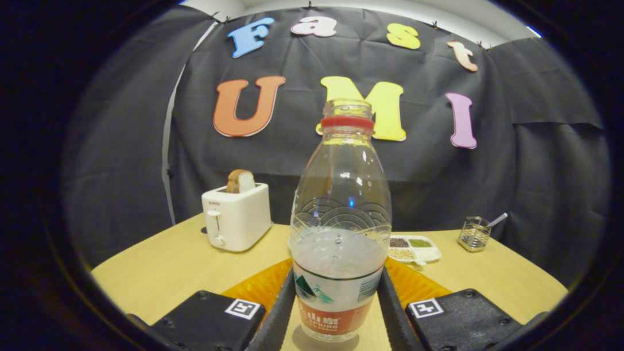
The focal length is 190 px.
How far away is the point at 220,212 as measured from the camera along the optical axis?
387mm

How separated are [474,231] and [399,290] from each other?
1.736ft

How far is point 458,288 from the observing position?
9.22 inches

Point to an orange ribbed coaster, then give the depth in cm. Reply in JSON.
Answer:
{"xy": [256, 287], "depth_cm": 9.0}

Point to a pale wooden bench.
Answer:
(169, 267)

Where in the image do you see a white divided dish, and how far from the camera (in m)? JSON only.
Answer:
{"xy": [419, 250], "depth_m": 0.404}

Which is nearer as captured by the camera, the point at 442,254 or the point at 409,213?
the point at 442,254

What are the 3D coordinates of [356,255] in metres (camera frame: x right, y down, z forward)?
(0.021, 0.045, 0.083)

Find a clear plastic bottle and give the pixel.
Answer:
(339, 227)

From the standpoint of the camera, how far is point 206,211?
39.5 cm

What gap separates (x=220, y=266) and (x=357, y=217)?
0.393 metres

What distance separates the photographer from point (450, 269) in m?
0.305

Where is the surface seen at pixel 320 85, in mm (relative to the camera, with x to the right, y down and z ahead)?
(20, -413, 671)

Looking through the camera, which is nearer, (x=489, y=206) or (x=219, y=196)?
(x=219, y=196)

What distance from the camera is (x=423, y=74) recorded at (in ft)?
2.102

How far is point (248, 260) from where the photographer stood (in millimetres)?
373

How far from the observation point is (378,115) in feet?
2.147

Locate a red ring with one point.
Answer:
(348,122)

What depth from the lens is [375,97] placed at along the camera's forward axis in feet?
2.157

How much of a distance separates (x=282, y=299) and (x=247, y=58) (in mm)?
991

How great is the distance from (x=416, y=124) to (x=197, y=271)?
0.882 m

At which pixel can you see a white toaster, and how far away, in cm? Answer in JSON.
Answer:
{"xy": [237, 216], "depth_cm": 39.8}
